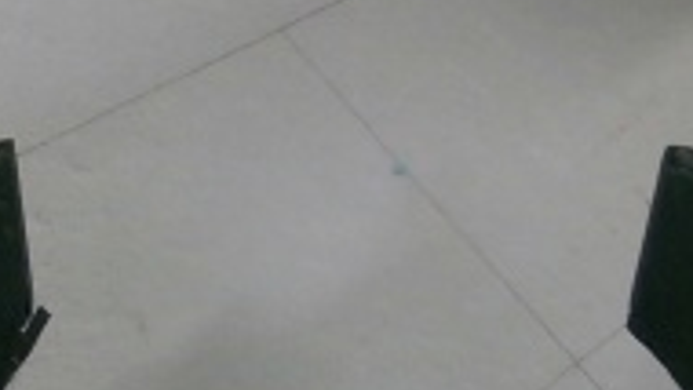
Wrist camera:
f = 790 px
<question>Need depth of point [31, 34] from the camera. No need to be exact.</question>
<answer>roughly 16 cm</answer>
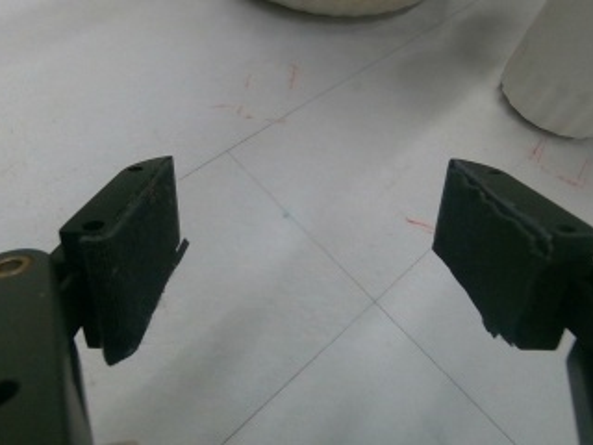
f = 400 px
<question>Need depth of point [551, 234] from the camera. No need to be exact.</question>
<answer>roughly 8 cm</answer>
